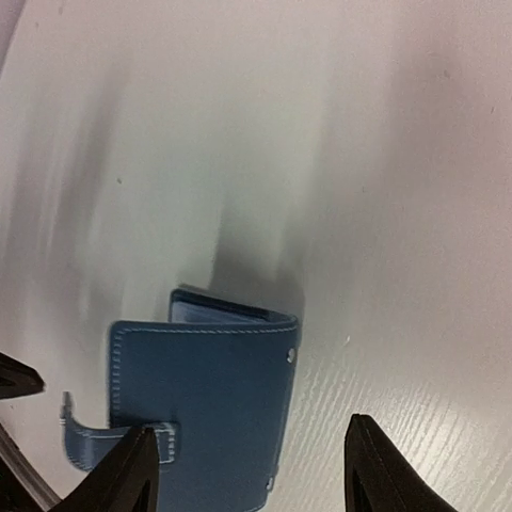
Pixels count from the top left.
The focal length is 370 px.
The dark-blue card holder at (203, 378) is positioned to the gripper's left.
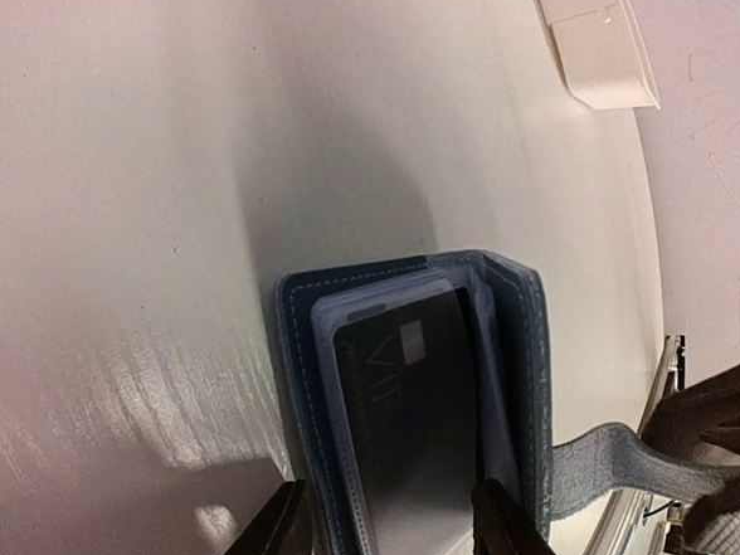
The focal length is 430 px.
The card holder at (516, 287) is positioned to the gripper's right.
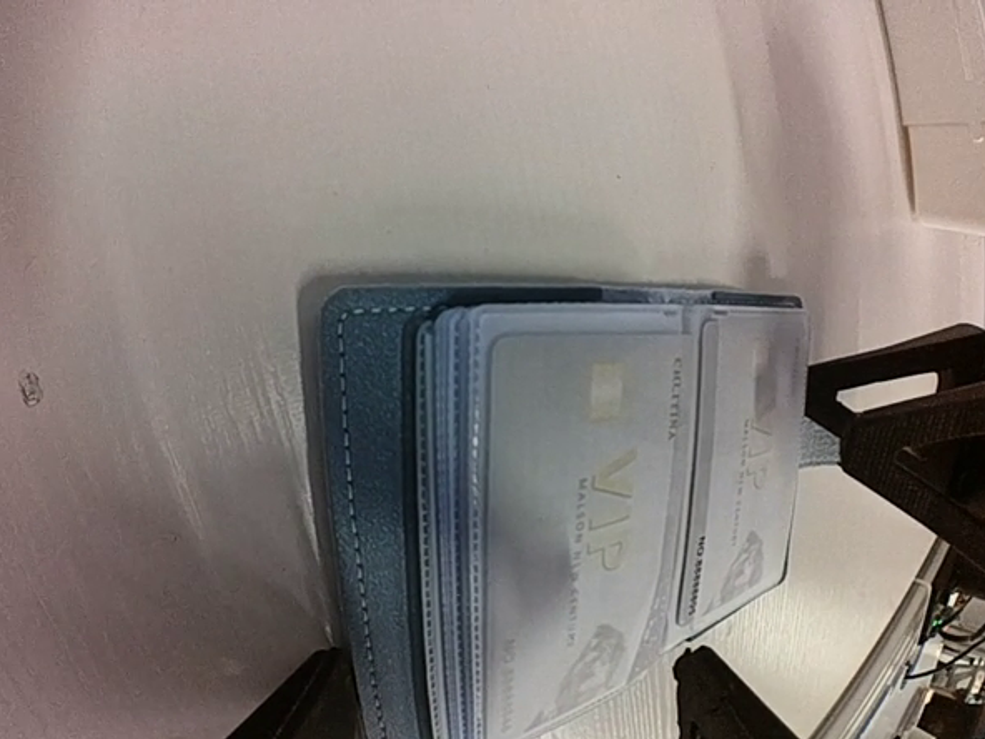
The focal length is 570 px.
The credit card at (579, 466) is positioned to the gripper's right.
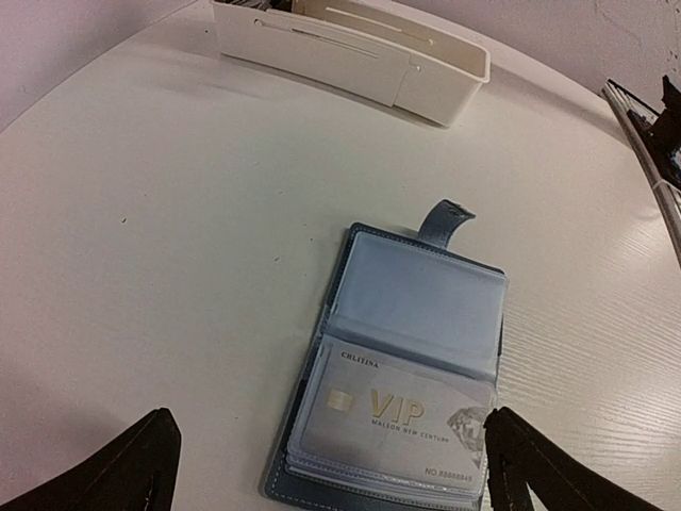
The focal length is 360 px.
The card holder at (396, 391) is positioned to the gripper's right.
